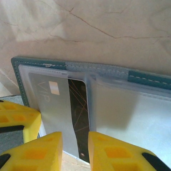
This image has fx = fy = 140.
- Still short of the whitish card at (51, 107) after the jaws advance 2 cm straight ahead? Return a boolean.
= True
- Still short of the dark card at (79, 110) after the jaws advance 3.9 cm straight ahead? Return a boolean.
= False
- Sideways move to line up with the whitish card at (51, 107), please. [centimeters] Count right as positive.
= -2.0
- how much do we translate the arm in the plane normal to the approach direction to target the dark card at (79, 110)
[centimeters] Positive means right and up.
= 0.4, 1.0
